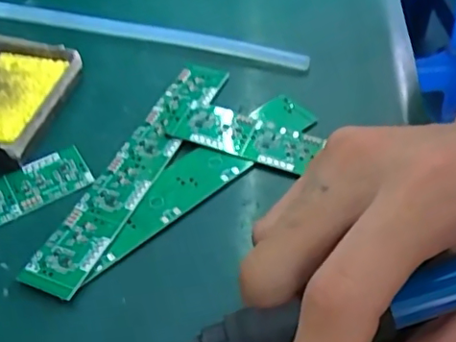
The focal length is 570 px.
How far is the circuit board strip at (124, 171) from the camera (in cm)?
26.2
